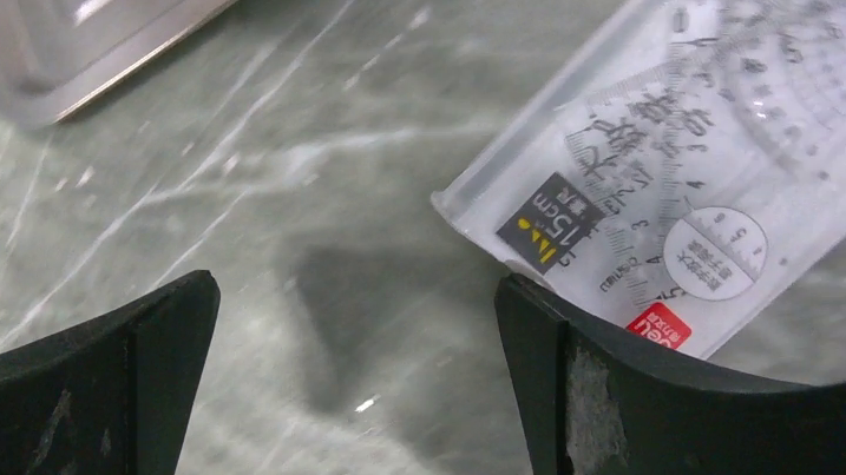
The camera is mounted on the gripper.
Straight-line range from the fingertips to the tray seen at (73, 8): 17 cm.
